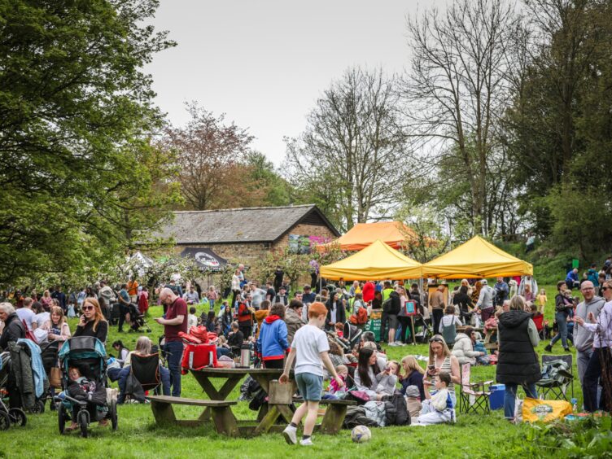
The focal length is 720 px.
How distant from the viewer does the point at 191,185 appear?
5602cm

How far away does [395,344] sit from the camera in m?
19.1

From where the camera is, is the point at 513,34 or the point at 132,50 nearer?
the point at 132,50

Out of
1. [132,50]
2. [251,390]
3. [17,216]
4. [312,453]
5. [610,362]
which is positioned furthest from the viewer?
[132,50]

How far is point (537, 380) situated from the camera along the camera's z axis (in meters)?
9.61

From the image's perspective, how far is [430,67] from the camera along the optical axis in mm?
36447

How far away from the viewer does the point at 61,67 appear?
57.0 ft

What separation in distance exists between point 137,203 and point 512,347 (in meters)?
26.3

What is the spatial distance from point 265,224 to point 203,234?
406 cm

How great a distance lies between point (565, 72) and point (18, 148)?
2704cm

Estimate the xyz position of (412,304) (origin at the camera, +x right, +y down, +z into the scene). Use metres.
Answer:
(2.78, 1.97, 18.98)

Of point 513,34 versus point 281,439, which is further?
point 513,34

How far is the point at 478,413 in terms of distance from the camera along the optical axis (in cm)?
1069

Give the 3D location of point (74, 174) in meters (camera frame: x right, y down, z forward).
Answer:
(-5.74, -1.36, 17.81)

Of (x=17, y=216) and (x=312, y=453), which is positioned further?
(x=17, y=216)

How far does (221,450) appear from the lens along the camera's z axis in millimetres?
7768

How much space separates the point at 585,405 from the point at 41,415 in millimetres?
7584

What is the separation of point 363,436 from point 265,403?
1696 millimetres

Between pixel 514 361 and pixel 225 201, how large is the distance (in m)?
48.2

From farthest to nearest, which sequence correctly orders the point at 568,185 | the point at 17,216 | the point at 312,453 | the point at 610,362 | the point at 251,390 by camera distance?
the point at 568,185, the point at 17,216, the point at 251,390, the point at 610,362, the point at 312,453

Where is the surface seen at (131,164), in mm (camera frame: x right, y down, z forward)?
(-4674, -1732, 19253)

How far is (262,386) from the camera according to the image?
9233mm

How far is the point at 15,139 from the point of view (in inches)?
684
